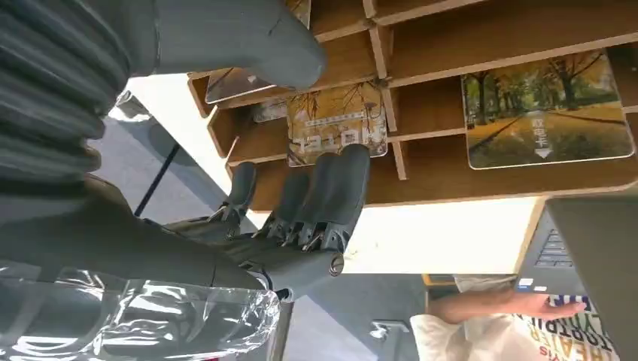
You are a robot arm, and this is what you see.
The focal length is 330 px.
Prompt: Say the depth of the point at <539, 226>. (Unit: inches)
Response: 14.4

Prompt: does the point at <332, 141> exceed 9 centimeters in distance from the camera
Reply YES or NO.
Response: YES

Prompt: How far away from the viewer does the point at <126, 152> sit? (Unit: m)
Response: 1.605

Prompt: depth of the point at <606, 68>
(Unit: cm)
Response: 12.5

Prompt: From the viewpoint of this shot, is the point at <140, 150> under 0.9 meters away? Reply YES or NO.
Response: NO

